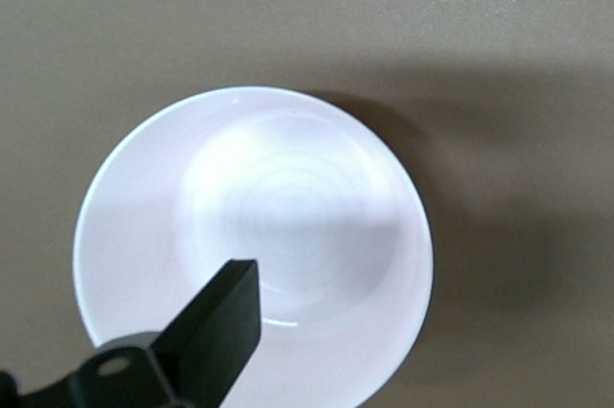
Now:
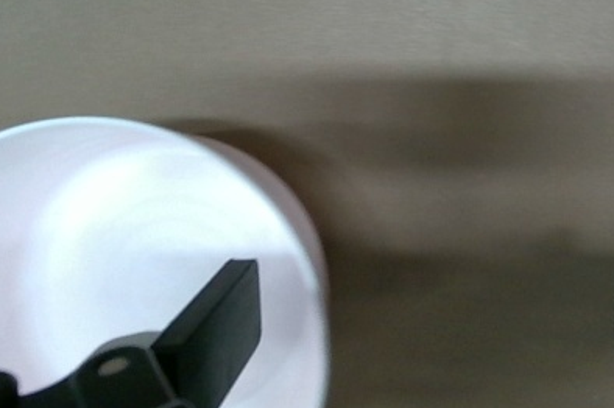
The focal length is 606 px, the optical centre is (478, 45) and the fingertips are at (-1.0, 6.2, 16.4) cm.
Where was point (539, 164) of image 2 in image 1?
[585, 139]
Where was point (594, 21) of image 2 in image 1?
out of view
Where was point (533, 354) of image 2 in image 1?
[575, 296]
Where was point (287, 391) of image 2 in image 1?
[368, 324]
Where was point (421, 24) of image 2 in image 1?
[496, 22]
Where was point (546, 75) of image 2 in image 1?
[593, 68]
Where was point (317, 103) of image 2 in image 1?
[411, 83]
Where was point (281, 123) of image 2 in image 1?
[384, 98]
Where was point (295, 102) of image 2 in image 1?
[394, 81]
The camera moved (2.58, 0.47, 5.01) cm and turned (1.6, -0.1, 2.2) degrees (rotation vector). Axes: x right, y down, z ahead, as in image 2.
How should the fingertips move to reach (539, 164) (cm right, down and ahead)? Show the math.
Match in image 1: (585, 139)
Lens distortion: small
Without the rotation = (585, 139) rotated by (-1.6, 0.1, -2.2) degrees = (590, 152)
Disparity in x = 590 - 539 = 51 px
Pixels from centre = 590 - 478 = 112 px
Depth = (focal length · move right - pixels from centre · move ahead) / disparity = (606 · 2.58 - 112 · 5.01) / 51 = (1563.48 - 561.12) / 51 = 1002.36 / 51 = 19.7 cm
Right of the camera = (x - centre x) · depth / focal length = (539 - 478) · 19.7 / 606 = 2.0 cm
Down from the camera = (y - centre y) · depth / focal length = (164 - 45) · 19.7 / 606 = 3.9 cm
Offset = (right, down, depth) - fingertips = (2.0, 3.9, 19.7) - (-1.0, 6.2, 16.4) = (3.0, -2.3, 3.3) cm
Is that point where the fingertips would close? no
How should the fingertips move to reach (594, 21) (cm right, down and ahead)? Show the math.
Match in image 1: out of view, so can't triangulate
Estimated depth ≈ 19.7 cm
Right of the camera = (x - centre x) · depth / focal length = (594 - 478) · 19.7 / 606 = 3.8 cm
Down from the camera = (y - centre y) · depth / focal length = (21 - 45) · 19.7 / 606 = -0.8 cm
Offset = (right, down, depth) - fingertips = (3.8, -0.8, 19.7) - (-1.0, 6.2, 16.4) = (4.8, -7.0, 3.3) cm
Is that point where the fingertips would close? no
